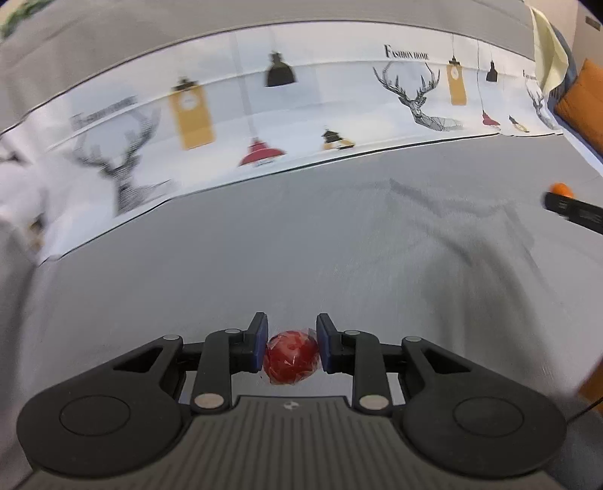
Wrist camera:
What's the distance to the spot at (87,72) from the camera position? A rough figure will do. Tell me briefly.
Somewhere near 307 mm.
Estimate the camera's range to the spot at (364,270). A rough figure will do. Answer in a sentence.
I'd estimate 322 mm.
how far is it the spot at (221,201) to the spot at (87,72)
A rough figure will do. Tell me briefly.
Roughly 353 mm.
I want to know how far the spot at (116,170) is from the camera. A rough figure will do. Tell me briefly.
Roughly 420 mm.
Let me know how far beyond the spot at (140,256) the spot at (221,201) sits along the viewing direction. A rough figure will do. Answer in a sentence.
My estimate is 54 mm.
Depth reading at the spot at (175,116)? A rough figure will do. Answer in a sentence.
I'd estimate 415 mm.
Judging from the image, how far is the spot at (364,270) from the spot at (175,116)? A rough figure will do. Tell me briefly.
Estimated: 396 mm.
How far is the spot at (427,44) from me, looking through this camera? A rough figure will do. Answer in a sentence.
It's about 451 mm away.
